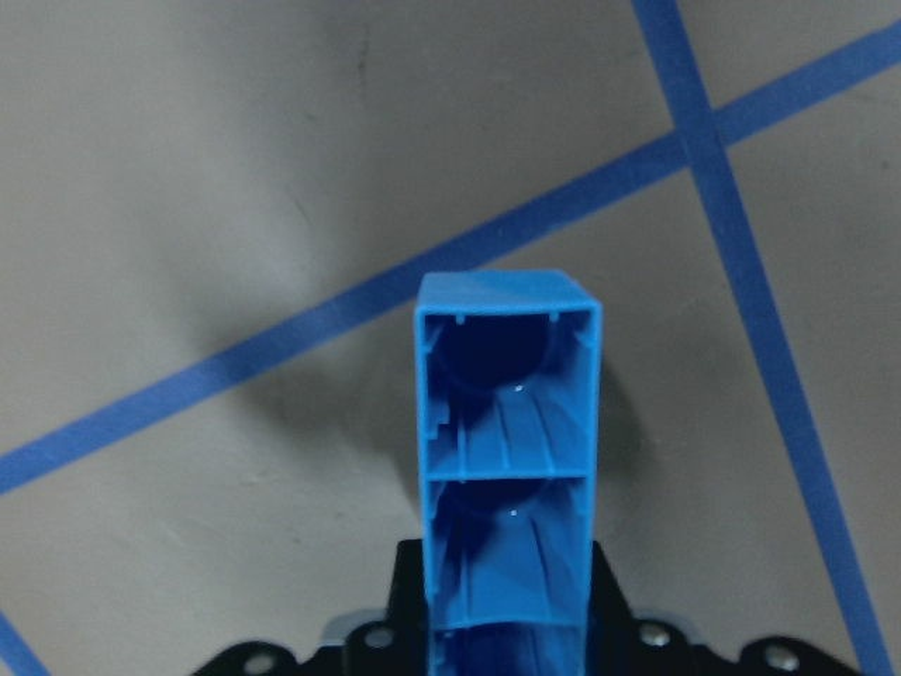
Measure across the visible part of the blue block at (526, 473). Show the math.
True size ≈ 3.3 cm
Endpoints: (420, 473), (594, 473)
Apparent size = 594 - 420 = 174 px
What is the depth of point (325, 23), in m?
0.156
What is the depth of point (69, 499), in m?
0.185
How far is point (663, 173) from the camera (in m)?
0.170
